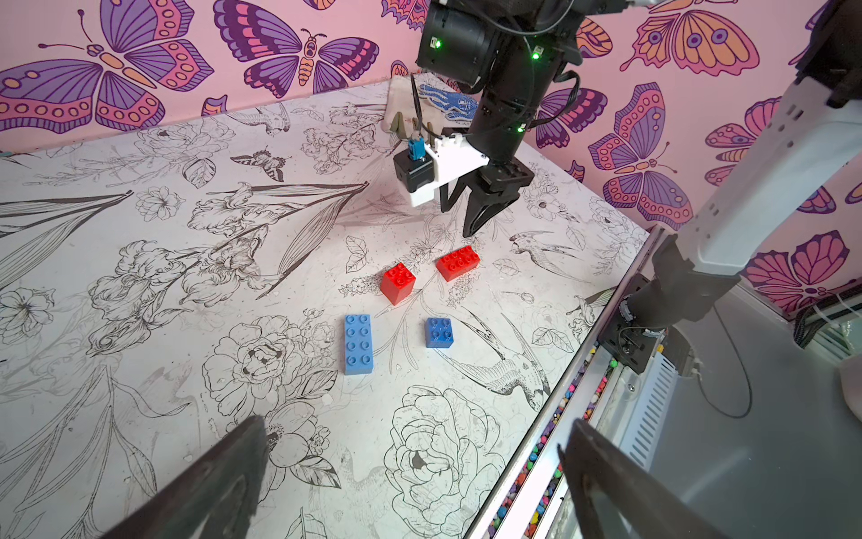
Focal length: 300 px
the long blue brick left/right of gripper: Left.
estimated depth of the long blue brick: 14 inches.
